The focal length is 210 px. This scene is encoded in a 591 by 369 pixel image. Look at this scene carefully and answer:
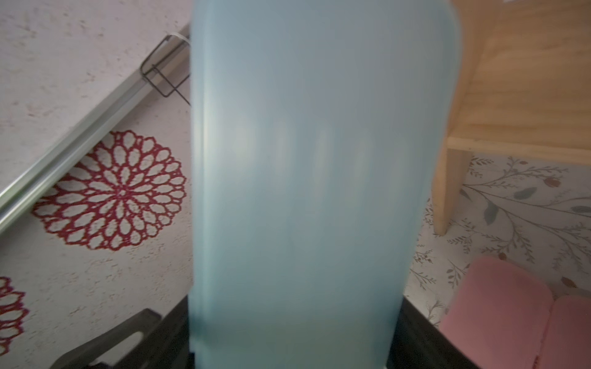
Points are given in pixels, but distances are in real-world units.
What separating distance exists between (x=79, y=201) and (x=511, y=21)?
619 millimetres

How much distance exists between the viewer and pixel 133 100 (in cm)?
31.9

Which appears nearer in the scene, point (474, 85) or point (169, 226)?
point (474, 85)

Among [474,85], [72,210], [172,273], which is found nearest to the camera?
[474,85]

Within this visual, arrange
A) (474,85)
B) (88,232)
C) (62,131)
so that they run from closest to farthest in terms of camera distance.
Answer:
(474,85) < (62,131) < (88,232)

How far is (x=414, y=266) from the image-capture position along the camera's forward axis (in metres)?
0.329

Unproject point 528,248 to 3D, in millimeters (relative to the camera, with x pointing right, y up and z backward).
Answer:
(317, -86, -277)

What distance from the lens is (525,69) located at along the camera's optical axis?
0.185 m

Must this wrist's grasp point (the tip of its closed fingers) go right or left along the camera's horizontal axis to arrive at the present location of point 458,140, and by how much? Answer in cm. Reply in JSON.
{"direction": "right", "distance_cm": 14.7}

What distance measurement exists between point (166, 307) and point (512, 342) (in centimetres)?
60.8

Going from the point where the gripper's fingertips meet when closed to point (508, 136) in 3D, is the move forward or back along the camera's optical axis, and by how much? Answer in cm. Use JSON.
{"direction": "forward", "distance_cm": 6.8}

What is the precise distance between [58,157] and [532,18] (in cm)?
59.0

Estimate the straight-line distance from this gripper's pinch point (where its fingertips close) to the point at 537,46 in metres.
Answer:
0.296

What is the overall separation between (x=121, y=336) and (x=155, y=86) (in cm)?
31.3

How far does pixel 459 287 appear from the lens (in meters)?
0.290

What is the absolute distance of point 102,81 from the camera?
310mm

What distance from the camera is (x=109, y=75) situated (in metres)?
0.314

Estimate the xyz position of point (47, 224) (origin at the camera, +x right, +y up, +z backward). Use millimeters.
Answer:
(-376, -63, -316)

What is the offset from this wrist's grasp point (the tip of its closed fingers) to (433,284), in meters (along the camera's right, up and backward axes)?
(0.207, -0.093, -0.209)

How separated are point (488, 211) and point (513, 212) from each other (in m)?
0.027

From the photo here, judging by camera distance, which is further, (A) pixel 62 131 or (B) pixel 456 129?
(A) pixel 62 131

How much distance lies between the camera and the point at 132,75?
314 millimetres

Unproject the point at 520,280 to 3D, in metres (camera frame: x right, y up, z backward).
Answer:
(0.292, -0.120, -0.265)

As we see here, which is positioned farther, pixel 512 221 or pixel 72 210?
pixel 72 210

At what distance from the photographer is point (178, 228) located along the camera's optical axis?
44.9 centimetres

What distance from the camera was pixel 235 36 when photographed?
0.052 m

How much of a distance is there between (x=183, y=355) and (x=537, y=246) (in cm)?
41.6
